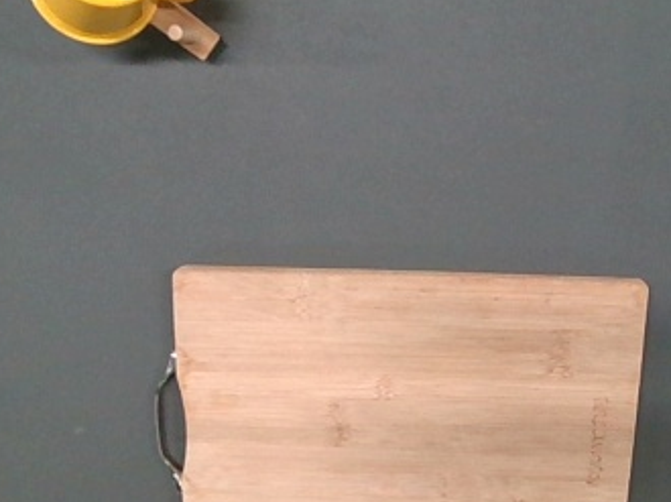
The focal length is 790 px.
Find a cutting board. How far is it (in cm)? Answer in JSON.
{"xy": [397, 425], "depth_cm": 56.8}
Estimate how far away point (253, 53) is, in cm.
52.4
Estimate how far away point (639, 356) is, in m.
0.551
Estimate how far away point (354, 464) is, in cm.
57.7
